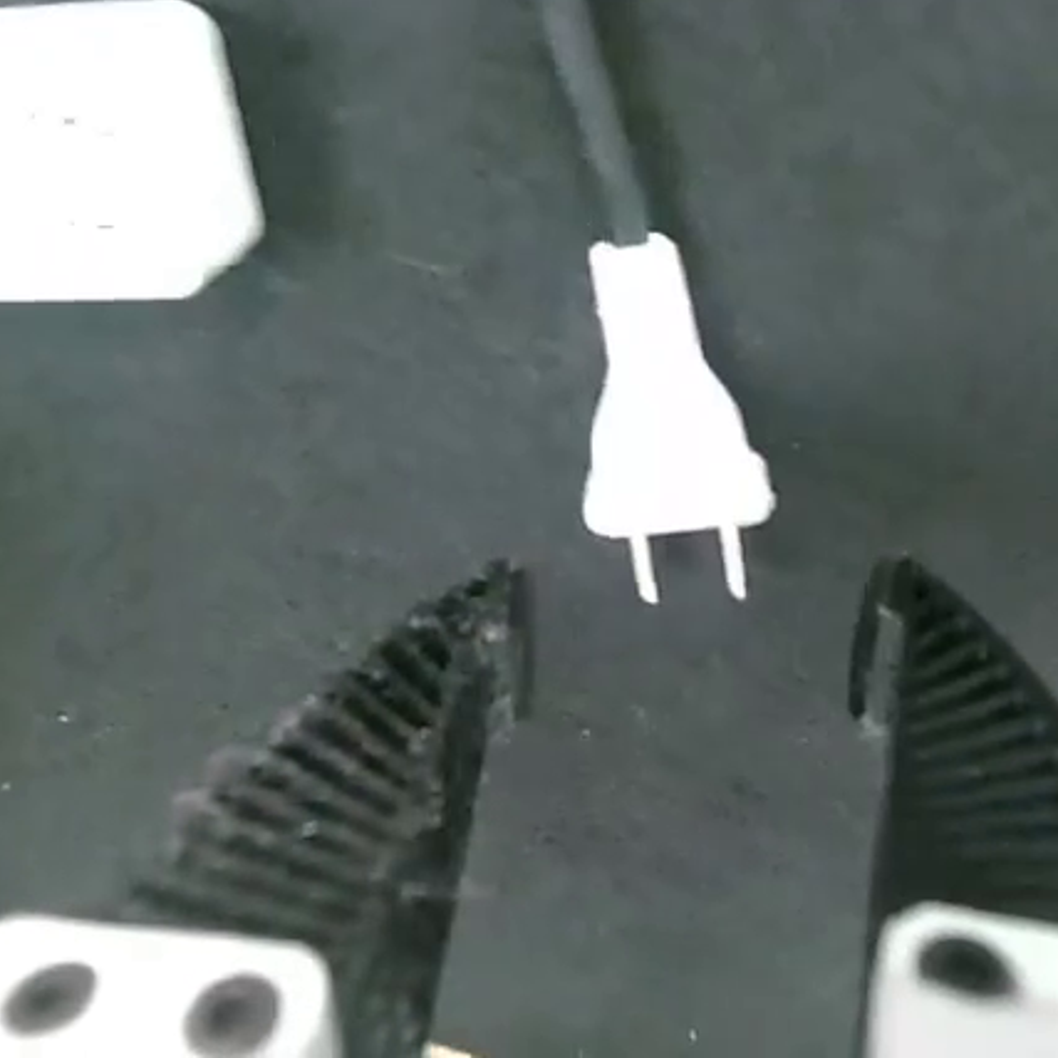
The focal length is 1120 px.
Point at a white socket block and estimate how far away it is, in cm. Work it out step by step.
Location: (38, 147)
Edges: (50, 6), (50, 301)
Size in pixels = 301 - 6 = 295 px
Physical size: about 3.3 cm
Distance = focal length * physical size / size in pixels = 1120 * 3.3 / 295 = 12.5 cm
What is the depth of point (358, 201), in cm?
14.2
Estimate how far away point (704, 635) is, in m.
0.175
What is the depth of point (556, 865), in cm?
20.6
